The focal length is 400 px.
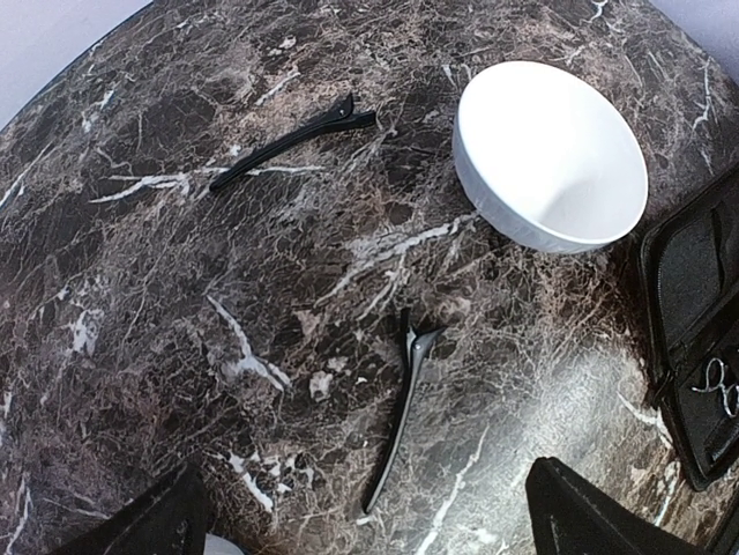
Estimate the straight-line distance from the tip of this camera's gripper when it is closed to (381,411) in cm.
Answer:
12.0

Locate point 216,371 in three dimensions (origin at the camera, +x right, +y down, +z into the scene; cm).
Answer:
(-8.2, 5.3, 21.2)

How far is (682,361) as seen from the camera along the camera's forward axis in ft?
0.69

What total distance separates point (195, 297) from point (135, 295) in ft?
0.14

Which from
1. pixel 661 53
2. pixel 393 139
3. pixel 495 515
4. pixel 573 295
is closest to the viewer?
pixel 495 515

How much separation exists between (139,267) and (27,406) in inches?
5.31

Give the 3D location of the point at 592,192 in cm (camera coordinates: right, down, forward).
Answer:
(14.5, -5.4, 21.3)

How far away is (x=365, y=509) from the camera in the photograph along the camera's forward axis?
0.20m

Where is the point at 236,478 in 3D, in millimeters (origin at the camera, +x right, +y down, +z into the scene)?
(-70, 112, 198)

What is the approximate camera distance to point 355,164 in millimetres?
248

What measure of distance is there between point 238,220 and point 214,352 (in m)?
0.08

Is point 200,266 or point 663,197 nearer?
point 200,266

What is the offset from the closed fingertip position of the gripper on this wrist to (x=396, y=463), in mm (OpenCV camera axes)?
(18, 48, 111)

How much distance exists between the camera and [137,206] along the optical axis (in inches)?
9.30

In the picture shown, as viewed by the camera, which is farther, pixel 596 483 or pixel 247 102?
pixel 247 102

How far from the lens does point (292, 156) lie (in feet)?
0.81

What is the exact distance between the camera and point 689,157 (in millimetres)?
270

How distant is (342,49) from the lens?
0.28 meters

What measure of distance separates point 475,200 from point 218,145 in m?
0.17

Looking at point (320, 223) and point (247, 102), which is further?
point (247, 102)

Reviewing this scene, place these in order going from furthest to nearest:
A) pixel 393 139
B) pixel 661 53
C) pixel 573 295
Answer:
pixel 661 53
pixel 393 139
pixel 573 295

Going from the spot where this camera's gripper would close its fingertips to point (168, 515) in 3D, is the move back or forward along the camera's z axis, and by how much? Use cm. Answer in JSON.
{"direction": "back", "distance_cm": 2.2}

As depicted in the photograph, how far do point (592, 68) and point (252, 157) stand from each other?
1.021 ft

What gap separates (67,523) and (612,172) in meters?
0.42

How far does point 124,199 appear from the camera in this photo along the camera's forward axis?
23.7 cm

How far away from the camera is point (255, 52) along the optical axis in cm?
27.3

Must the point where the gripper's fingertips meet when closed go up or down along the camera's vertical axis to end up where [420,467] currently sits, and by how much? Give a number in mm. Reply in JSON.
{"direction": "down", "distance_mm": 51}
